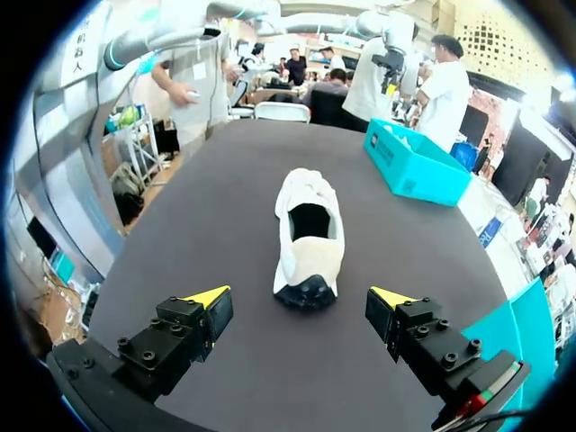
Q1. Does the camera see the surface at (312, 166) from a shorter distance than the surface at (327, 130)? Answer in JSON.
A1. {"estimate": true}

Q2. Does the camera see the surface at (431, 232) from a shorter distance than the surface at (290, 364)? Answer in JSON.
A2. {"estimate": false}

Q3. Does the camera see the surface at (220, 242) from a shorter distance than the surface at (340, 153)? Answer in JSON.
A3. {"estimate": true}

Q4. Is the camera more than 30 centimetres away from the surface at (283, 365)? Answer in JSON.
A4. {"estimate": false}

Q5. what's the real distance the surface at (312, 166) to the surface at (283, 365)
I need it in centimeters. Answer in JSON.
A5. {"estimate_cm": 50.9}

Q6. Let me check the distance from the surface at (290, 364) to the surface at (431, 232). I need it in centimeters. Answer in JSON.
A6. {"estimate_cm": 44.3}

